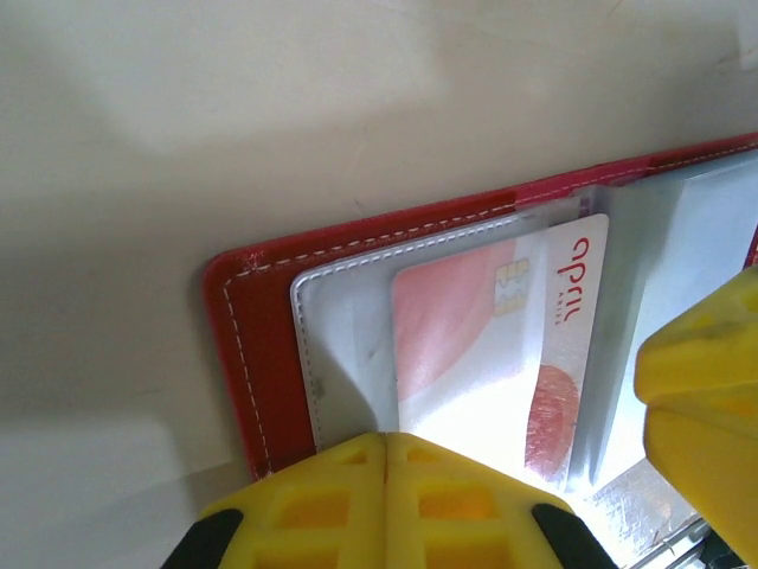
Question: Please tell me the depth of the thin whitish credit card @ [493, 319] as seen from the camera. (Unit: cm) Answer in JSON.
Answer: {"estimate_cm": 9.2}

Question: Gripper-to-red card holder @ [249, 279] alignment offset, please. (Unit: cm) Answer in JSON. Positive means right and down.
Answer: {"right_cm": -2.1, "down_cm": -4.2}

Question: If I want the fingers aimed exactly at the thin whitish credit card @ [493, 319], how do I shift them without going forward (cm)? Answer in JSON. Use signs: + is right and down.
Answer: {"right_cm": 2.1, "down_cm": -2.6}

